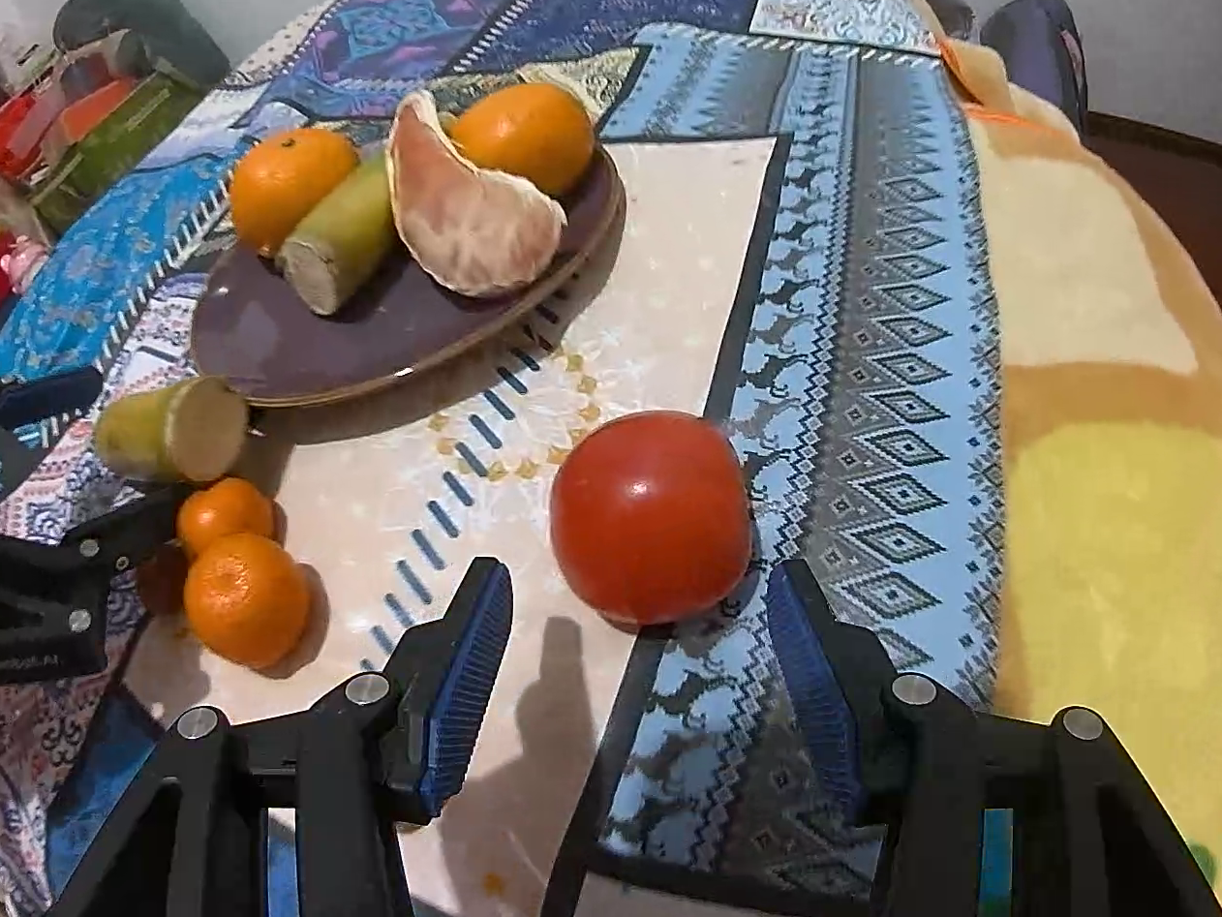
Q1. Moving straight at a fixed speed, which of the pomelo wedge or the tomato @ (650, 517) would take the camera fewer seconds to touch?
(A) the tomato
(B) the pomelo wedge
A1. A

Q2. Going from the top of the image toward the bottom, which do you get to later: the pomelo wedge or the tomato @ (650, 517)?
(A) the pomelo wedge
(B) the tomato
A2. B

Q3. Does the part of the plate @ (284, 340) fall inside the right half of the frame?
(A) yes
(B) no
A3. B

Q4. If they were exactly equal in size, which would fill more of the frame: the tomato @ (650, 517) or the pomelo wedge?
(A) the pomelo wedge
(B) the tomato
A4. B

Q5. Does a band rising from the image's bottom edge touch the tomato @ (650, 517) before it touches the pomelo wedge?
(A) yes
(B) no
A5. A

